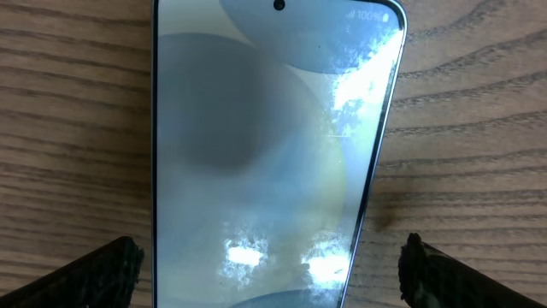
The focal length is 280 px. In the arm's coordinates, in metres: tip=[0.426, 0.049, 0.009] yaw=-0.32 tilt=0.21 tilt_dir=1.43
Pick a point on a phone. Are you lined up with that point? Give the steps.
Phone: pixel (274, 71)
Where the gripper would land: (272, 244)
Offset right in the picture ≈ 0.000 m
Offset up in the picture ≈ 0.059 m
Picture right, in the arm's axes = (cos(yaw), sin(yaw)) = (cos(-0.32), sin(-0.32)) = (0.949, -0.315)
Picture up, in the arm's axes = (-sin(yaw), cos(yaw)) = (0.315, 0.949)
Move = offset right × picture right + offset up × picture up = 0.000 × (0.949, -0.315) + 0.059 × (0.315, 0.949) = (0.019, 0.056) m
New position = tip + move = (0.426, 0.049) + (0.019, 0.056) = (0.445, 0.105) m
Distance to move = √(0.019² + 0.056²) = 0.059 m
Lined up (within 0.02 m)? 0.059 ≥ 0.02, so no
